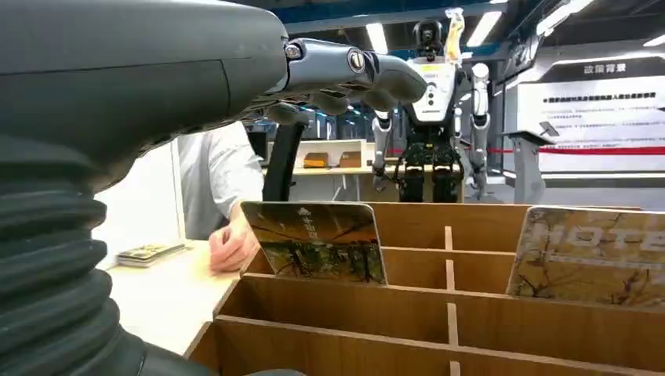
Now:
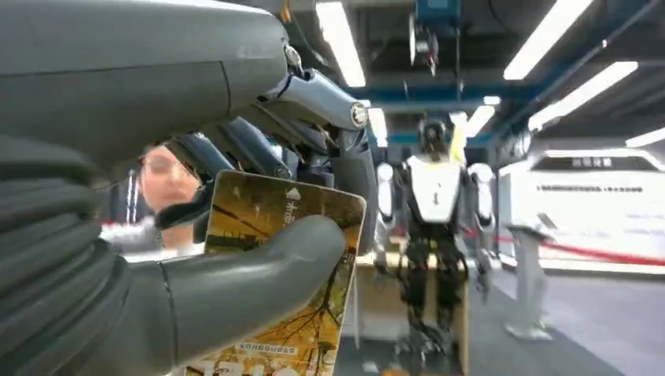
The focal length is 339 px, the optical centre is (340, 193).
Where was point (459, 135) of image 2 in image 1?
[455, 31]
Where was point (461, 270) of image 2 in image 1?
[456, 171]
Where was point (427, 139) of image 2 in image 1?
[423, 41]
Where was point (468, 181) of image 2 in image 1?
[464, 80]
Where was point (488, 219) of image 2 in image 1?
[483, 117]
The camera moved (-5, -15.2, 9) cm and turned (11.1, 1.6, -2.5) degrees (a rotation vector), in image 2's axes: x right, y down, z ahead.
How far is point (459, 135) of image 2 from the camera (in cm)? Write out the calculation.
Same point in image 1: (455, 31)
Lens distortion: small
With the camera's turn undone = (455, 31) rotated by (-11.1, -1.6, 2.5) degrees = (442, 111)
Shift in y = 111 - 135 = -24 px
Pixels from centre = 111 - 193 = -82 px
Depth = (focal length * move down - pixels from centre * move ahead) / shift = (339 * (-15.2) - (-82) * 9) / (-24) = (-5152.8 - (-738)) / (-24) = -4414.8 / (-24) = 184.0 cm
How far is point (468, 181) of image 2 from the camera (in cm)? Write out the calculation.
Same point in image 1: (464, 80)
Lens distortion: small
With the camera's turn undone = (464, 80) rotated by (-11.1, -1.6, 2.5) degrees = (452, 155)
Shift in y = 155 - 181 = -26 px
Pixels from centre = 155 - 193 = -38 px
Depth = (focal length * move down - pixels from centre * move ahead) / shift = (339 * (-15.2) - (-38) * 9) / (-26) = (-5152.8 - (-342)) / (-26) = -4810.8 / (-26) = 185.0 cm
